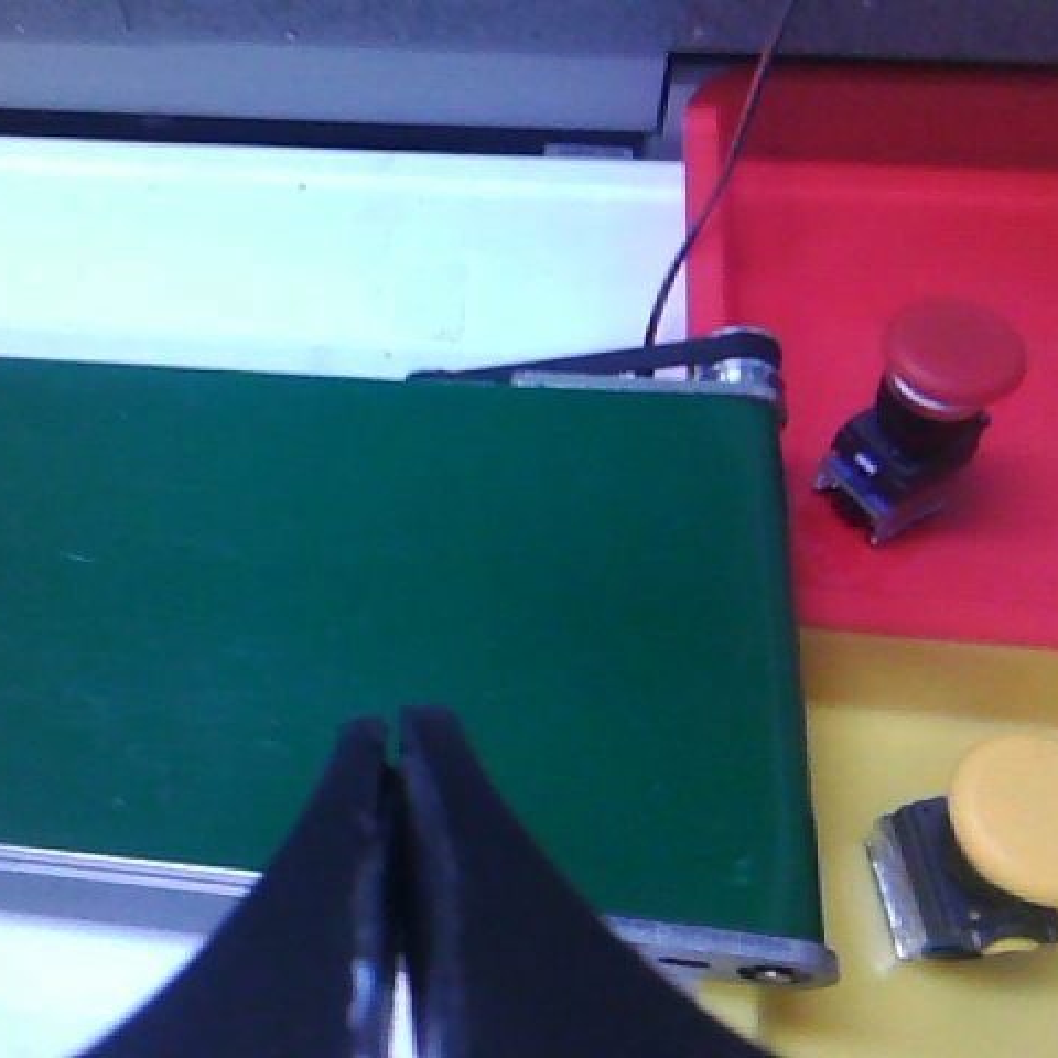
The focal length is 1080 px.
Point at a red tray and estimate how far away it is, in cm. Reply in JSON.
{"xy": [891, 186], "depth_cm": 44.4}
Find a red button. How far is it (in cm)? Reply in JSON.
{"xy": [951, 351], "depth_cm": 30.2}
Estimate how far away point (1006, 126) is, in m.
0.427
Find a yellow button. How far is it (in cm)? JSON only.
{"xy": [1023, 799], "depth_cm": 23.8}
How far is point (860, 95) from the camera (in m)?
0.426
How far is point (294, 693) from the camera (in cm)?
27.3
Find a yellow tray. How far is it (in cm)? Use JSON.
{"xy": [902, 706], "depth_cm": 32.3}
